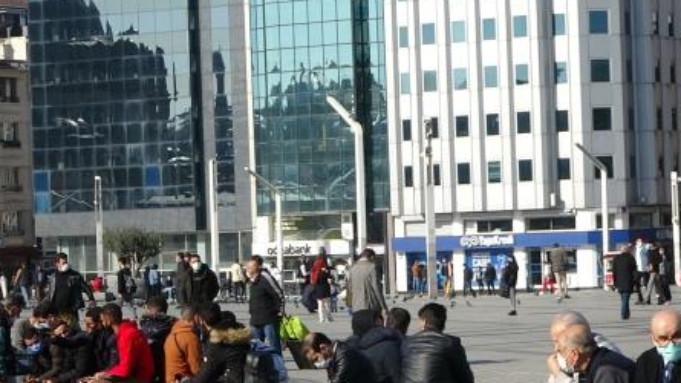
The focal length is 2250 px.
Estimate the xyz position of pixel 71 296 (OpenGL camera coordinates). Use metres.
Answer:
(-4.14, -1.61, -34.67)

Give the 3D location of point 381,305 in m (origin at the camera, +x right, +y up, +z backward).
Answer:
(0.53, -1.45, -28.70)

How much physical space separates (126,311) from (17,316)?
149 feet

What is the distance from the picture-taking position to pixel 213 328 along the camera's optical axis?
1826cm

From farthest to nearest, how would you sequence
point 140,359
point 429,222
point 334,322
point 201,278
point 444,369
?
point 429,222 → point 334,322 → point 201,278 → point 140,359 → point 444,369

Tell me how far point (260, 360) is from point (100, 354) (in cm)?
360

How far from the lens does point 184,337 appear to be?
19.7 meters

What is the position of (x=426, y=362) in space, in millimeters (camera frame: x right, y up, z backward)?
(617, -1228, -16179)

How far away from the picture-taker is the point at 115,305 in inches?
858

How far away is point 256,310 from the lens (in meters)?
31.3

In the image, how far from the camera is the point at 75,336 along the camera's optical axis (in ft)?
71.6

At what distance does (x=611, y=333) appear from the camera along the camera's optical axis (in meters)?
41.5

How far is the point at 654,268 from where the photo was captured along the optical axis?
5874 centimetres

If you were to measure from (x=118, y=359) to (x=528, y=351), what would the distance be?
14508 millimetres

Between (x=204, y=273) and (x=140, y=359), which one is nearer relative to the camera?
(x=140, y=359)

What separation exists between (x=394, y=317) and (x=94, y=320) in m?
4.58

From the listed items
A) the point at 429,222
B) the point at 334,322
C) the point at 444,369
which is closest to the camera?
the point at 444,369

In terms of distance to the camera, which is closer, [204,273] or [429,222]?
[204,273]

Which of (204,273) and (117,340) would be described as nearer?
(117,340)

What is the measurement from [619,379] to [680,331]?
0.54 m

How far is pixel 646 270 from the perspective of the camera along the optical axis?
64196 mm

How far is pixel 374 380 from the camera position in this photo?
1579 centimetres

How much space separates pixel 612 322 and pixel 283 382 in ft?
92.8
